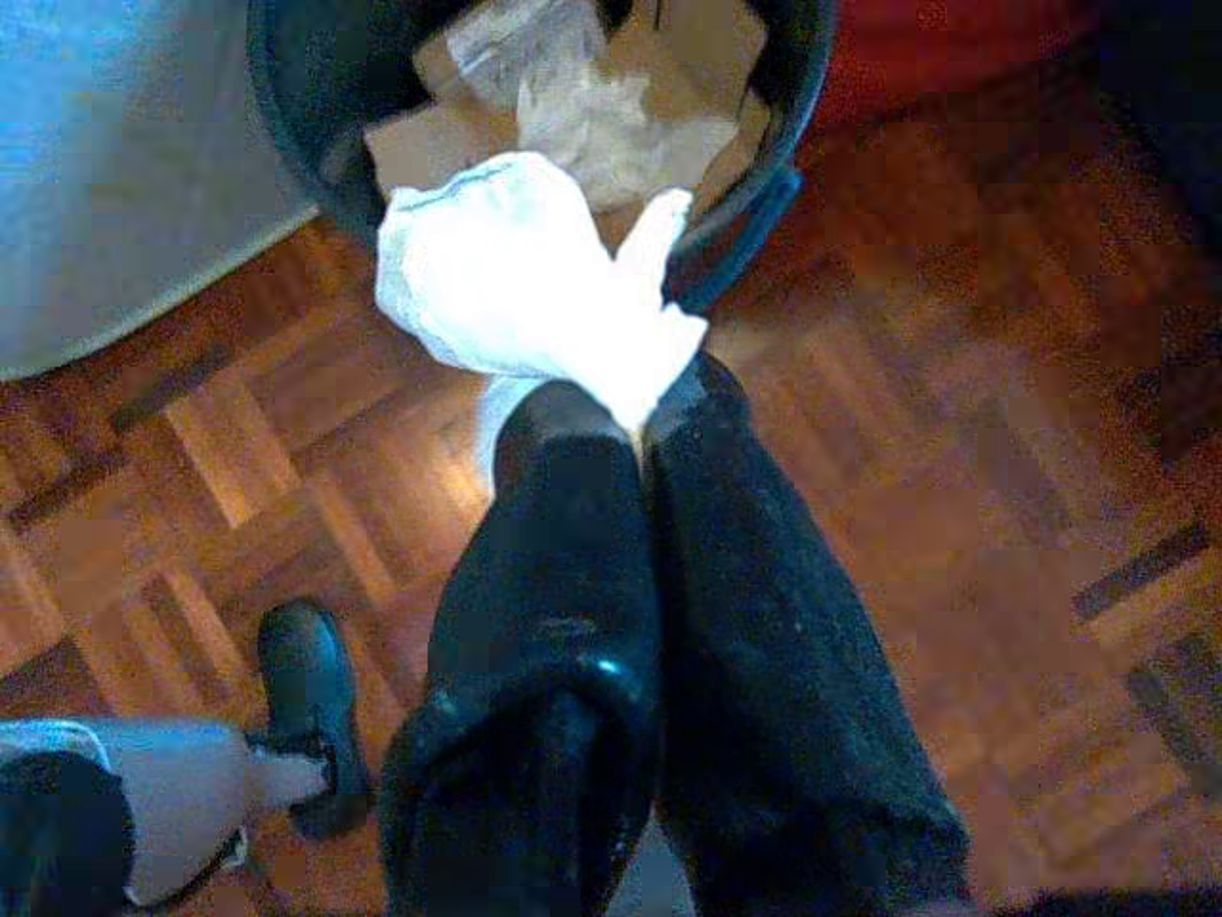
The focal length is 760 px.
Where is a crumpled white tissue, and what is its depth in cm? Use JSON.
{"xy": [526, 285], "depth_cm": 8.7}
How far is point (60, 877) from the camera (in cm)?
26.7
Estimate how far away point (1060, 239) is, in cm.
66.6
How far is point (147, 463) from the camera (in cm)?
67.8
